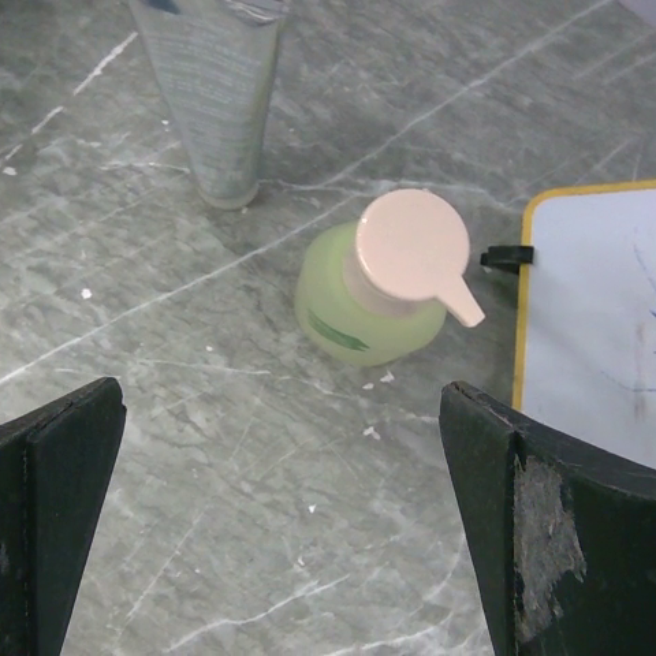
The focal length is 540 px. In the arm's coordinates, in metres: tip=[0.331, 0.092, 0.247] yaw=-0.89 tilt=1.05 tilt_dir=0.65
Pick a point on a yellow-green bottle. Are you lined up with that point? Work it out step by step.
Yellow-green bottle: at (380, 280)
Spot straight below the gripper: (278, 403)
Offset right in the image: about 0.039 m
Offset up in the image: about 0.045 m
Image right, in the arm's axes = (cos(yaw), sin(yaw)) = (cos(-0.89), sin(-0.89)) = (0.629, -0.777)
Image up, in the arm's axes = (-sin(yaw), cos(yaw)) = (0.777, 0.629)
Move = offset right * image right + offset up * image up = 0.039 * (0.629, -0.777) + 0.045 * (0.777, 0.629) = (0.059, -0.002) m
Target = tip + move = (0.331, 0.092) + (0.059, -0.002) = (0.390, 0.090) m
Length of the move = sqrt(0.059^2 + (-0.002)^2) = 0.059 m
Lined up (within 0.02 m)? 0.059 >= 0.02, so no
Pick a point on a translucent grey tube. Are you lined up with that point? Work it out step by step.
Translucent grey tube: at (213, 48)
Spot straight below the gripper: (278, 403)
Offset right in the image: about -0.033 m
Offset up in the image: about 0.159 m
Image right, in the arm's axes = (cos(yaw), sin(yaw)) = (cos(-0.89), sin(-0.89)) = (0.629, -0.777)
Image up, in the arm's axes = (-sin(yaw), cos(yaw)) = (0.777, 0.629)
Move = offset right * image right + offset up * image up = -0.033 * (0.629, -0.777) + 0.159 * (0.777, 0.629) = (0.103, 0.126) m
Target = tip + move = (0.331, 0.092) + (0.103, 0.126) = (0.434, 0.218) m
Length of the move = sqrt(0.103^2 + 0.126^2) = 0.163 m
Lined up (within 0.02 m)? 0.163 >= 0.02, so no
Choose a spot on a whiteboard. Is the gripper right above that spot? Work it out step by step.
Whiteboard: at (623, 345)
Spot straight below the gripper: (278, 403)
Offset right in the image: about 0.223 m
Offset up in the image: about 0.037 m
Image right, in the arm's axes = (cos(yaw), sin(yaw)) = (cos(-0.89), sin(-0.89)) = (0.629, -0.777)
Image up, in the arm's axes = (-sin(yaw), cos(yaw)) = (0.777, 0.629)
Move = offset right * image right + offset up * image up = 0.223 * (0.629, -0.777) + 0.037 * (0.777, 0.629) = (0.169, -0.150) m
Target = tip + move = (0.331, 0.092) + (0.169, -0.150) = (0.500, -0.058) m
Length of the move = sqrt(0.169^2 + (-0.150)^2) = 0.226 m
Lined up (within 0.02 m)? 0.226 >= 0.02, so no
